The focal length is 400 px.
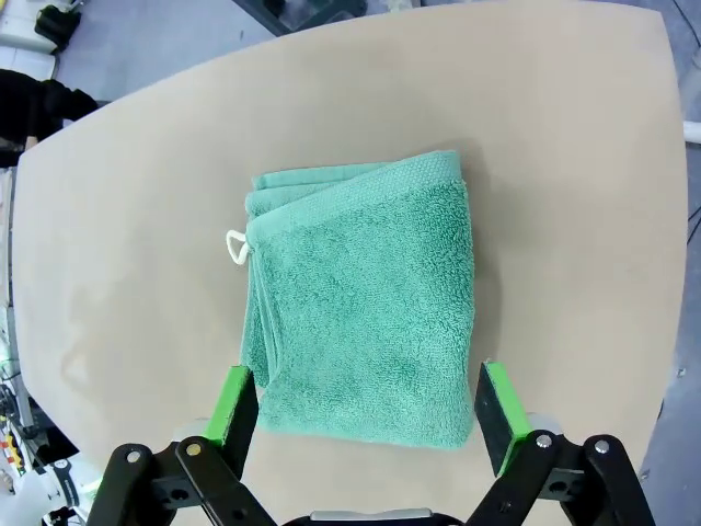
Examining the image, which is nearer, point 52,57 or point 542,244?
point 542,244

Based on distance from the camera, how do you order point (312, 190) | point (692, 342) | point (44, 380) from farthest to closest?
point (692, 342), point (44, 380), point (312, 190)

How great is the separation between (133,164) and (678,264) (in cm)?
54.0

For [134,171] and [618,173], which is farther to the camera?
[134,171]

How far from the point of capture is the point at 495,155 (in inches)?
9.40

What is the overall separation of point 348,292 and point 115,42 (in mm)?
2920

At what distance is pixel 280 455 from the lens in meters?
0.33

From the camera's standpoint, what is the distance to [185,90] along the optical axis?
375mm

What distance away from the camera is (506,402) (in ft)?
0.35

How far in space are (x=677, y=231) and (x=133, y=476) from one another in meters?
0.28

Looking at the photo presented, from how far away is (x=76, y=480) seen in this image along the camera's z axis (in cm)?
69.9

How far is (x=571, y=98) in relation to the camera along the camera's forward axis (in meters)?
0.21

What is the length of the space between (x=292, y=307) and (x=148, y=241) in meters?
0.23

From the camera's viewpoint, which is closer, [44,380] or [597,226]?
[597,226]

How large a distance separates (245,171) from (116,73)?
98.84 inches

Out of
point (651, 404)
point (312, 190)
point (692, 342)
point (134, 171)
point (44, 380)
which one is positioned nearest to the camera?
point (651, 404)

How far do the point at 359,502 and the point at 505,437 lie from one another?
9.71 inches

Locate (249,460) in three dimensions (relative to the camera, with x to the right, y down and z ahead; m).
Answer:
(-0.100, 0.187, 0.348)

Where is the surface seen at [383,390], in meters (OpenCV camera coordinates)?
(0.020, 0.076, 0.240)

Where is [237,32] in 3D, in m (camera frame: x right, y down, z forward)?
(-0.515, -1.060, 1.512)

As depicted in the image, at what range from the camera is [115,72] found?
6.716 ft

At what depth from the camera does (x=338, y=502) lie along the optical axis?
0.989 ft

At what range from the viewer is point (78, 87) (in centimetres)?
236.8
